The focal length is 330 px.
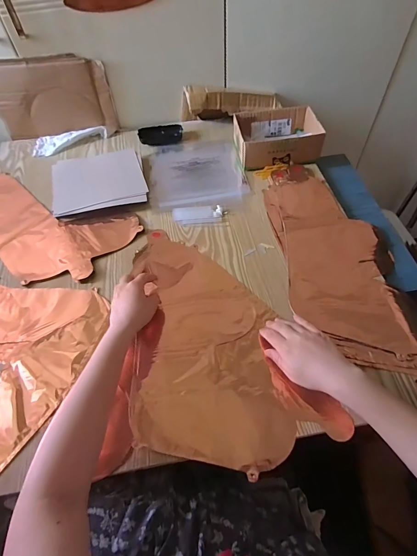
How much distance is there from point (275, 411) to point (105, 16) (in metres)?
0.843

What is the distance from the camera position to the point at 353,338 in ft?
1.676

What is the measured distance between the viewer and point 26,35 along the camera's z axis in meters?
0.687

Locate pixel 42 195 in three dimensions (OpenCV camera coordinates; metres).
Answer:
(-0.381, -0.191, 0.747)

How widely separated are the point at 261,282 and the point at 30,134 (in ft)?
2.436

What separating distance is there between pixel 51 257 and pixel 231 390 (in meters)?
0.425

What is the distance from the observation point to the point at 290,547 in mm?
465

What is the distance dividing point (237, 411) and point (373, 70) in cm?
94.3

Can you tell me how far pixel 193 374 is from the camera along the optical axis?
0.491m

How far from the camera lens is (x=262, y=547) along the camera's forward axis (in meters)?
0.456

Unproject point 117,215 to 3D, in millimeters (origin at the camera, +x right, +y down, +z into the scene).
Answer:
(-194, -132, 691)

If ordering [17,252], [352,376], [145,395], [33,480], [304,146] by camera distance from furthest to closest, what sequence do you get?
[304,146], [17,252], [145,395], [352,376], [33,480]

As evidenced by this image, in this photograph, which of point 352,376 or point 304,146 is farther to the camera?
point 304,146

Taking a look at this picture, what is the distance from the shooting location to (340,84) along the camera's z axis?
0.883m

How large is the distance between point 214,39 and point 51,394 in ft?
2.729

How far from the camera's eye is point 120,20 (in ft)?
2.320

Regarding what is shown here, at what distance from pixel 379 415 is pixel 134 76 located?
2.859 ft

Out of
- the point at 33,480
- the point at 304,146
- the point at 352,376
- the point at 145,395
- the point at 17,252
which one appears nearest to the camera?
the point at 33,480

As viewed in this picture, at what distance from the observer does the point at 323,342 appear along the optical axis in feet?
1.460

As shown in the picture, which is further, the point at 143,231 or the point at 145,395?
the point at 143,231

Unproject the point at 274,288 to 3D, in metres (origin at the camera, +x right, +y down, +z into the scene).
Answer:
(0.116, 0.018, 0.573)

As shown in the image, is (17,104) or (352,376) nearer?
(352,376)

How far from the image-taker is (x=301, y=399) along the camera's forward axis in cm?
46.9
